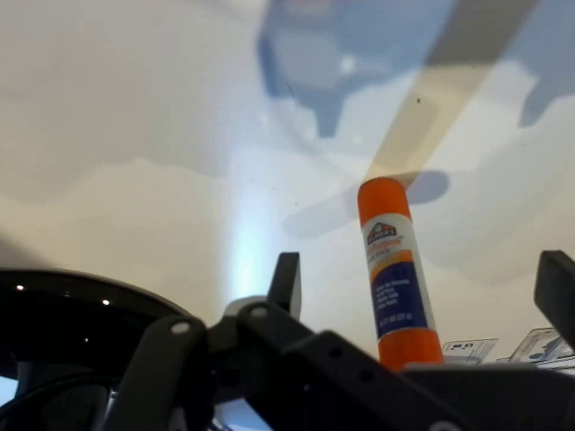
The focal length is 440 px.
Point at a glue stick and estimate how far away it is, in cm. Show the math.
Position in the image: (398, 273)
Edge pixels: (369, 277), (421, 268)
Span in the image = sqrt((421 - 369)**2 + (277 - 268)**2) = 53 px
Actual span ~ 2.5 cm
Depth = focal length * actual span / span in the image = 440 * 2.5 / 53 = 20.8 cm
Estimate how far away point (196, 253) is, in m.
0.274
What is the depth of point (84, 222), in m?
0.245
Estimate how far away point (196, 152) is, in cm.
21.1
